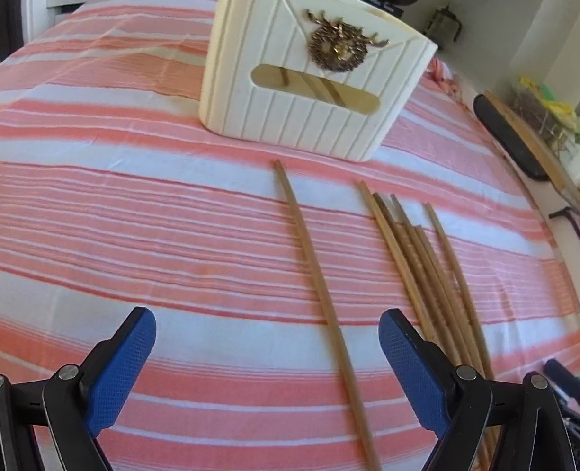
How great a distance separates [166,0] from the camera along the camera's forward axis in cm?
39.0

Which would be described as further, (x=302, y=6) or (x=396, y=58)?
(x=396, y=58)

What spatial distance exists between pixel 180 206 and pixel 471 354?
0.220m

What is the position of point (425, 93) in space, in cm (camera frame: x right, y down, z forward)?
(27.2, -27.5, 48.0)

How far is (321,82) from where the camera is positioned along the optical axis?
18.1 centimetres

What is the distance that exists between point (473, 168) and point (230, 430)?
1.302 ft

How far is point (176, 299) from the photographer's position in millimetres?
132

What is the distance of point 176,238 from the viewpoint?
151 mm

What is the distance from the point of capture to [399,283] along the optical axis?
0.183m

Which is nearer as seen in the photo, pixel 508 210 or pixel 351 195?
pixel 351 195

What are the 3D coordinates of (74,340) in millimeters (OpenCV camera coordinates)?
(-98, 50, 102)

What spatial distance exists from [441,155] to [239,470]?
0.365 m

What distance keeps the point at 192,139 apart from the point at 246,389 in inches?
6.76

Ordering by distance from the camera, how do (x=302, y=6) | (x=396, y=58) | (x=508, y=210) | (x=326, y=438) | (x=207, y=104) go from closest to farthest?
(x=326, y=438), (x=302, y=6), (x=396, y=58), (x=207, y=104), (x=508, y=210)

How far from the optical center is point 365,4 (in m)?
0.220

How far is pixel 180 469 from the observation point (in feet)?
0.287

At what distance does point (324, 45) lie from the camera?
15.7 cm

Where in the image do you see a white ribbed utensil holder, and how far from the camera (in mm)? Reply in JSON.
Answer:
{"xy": [311, 74], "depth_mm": 175}
